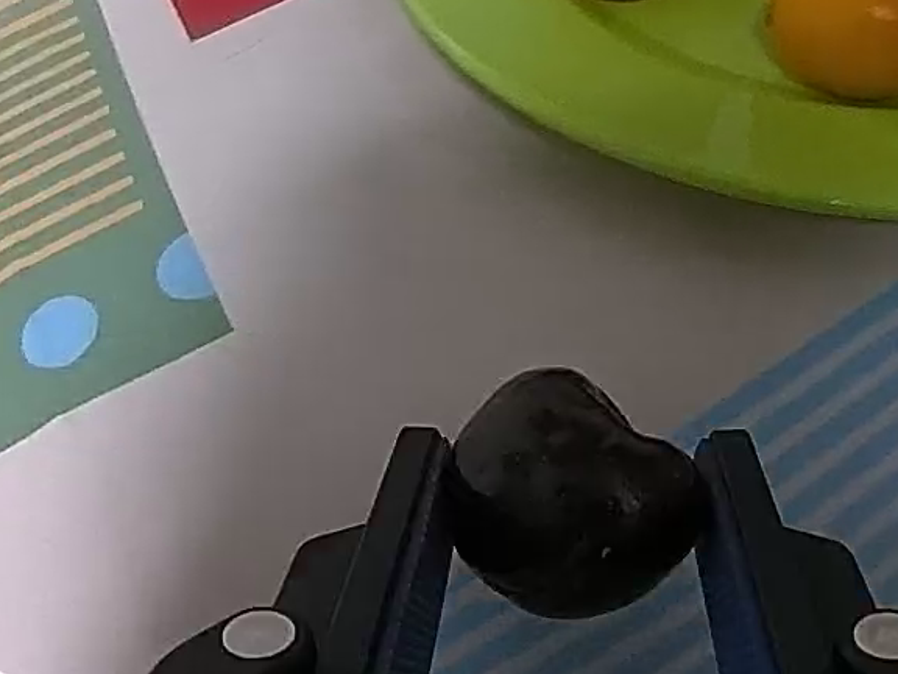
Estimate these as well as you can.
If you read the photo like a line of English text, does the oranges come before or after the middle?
after
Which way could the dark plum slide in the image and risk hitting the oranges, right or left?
right
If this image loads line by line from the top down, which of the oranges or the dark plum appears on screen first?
the oranges
